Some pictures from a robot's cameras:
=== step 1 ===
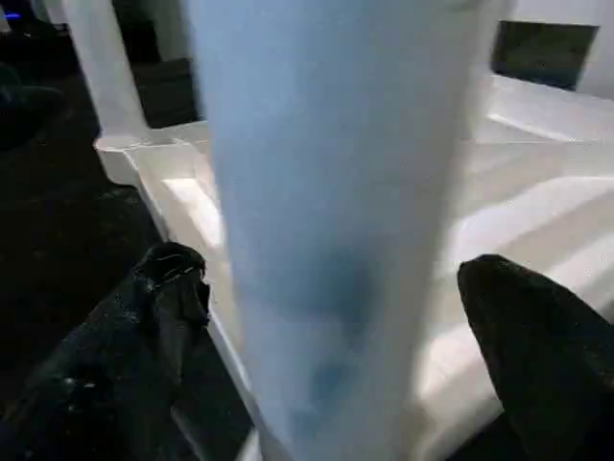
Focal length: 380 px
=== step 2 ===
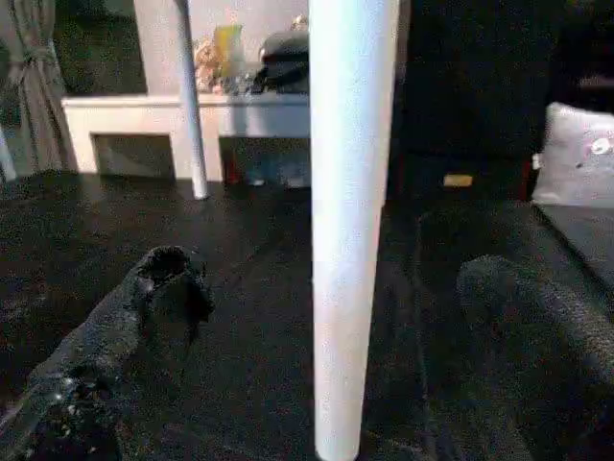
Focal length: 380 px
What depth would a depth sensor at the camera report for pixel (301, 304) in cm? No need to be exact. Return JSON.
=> {"answer_cm": 42}
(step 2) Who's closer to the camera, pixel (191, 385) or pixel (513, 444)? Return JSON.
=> {"answer": "pixel (513, 444)"}
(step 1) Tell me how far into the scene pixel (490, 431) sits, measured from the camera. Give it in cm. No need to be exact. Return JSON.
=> {"answer_cm": 18}
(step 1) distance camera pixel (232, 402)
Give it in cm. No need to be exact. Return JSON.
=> {"answer_cm": 19}
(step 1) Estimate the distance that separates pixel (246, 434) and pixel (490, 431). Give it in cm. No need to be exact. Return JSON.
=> {"answer_cm": 12}
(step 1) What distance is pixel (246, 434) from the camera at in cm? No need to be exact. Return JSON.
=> {"answer_cm": 18}
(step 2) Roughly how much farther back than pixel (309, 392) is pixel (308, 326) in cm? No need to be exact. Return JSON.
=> {"answer_cm": 9}
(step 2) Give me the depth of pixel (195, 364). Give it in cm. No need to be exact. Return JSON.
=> {"answer_cm": 33}
